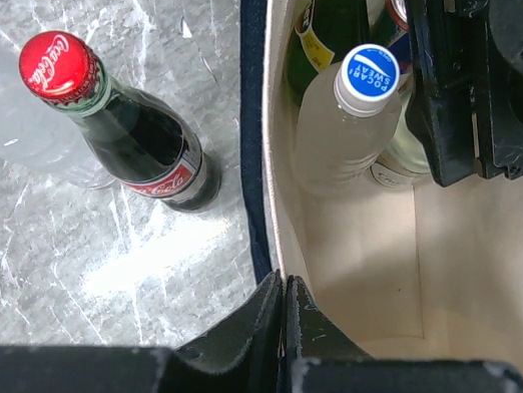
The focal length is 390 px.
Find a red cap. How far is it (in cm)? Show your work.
Position in the image: (58, 66)
Edges: (43, 99), (74, 36)
Size in the image = √((74 - 43)² + (99 - 36)²) = 70 px
True size ≈ 2.7 cm
Depth = focal length · true size / size in the image = 390 · 2.7 / 70 = 15.0 cm
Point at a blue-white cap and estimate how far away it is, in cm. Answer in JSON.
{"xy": [369, 75], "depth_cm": 19.2}
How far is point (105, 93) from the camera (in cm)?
16.4
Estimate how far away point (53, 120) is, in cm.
25.9
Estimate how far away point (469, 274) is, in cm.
31.3
